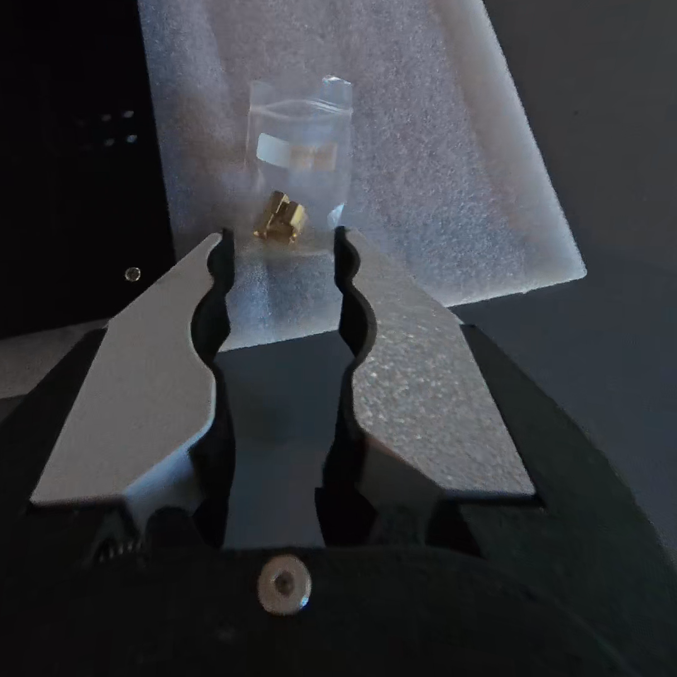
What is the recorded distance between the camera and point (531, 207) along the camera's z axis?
0.164 meters

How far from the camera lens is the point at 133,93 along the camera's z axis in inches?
5.70

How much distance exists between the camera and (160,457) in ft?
0.225

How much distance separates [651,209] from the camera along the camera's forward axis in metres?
0.172

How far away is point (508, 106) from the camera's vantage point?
167 millimetres

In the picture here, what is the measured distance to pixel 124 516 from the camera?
0.211 ft

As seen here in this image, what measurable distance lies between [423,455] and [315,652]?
3.1 cm

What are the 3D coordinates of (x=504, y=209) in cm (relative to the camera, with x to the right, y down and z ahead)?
(5.9, -4.8, 16.3)

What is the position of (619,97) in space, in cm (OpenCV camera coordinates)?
(10.9, -9.6, 17.7)

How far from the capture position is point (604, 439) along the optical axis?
0.161m

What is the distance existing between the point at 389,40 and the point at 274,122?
6.3 centimetres

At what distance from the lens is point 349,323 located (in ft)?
0.358

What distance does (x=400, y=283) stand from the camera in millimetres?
109

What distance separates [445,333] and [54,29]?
17.8cm

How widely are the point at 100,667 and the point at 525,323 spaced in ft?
0.489

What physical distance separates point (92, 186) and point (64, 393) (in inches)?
3.76

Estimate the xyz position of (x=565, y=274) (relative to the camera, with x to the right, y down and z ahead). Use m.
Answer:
(0.077, -0.024, 0.162)
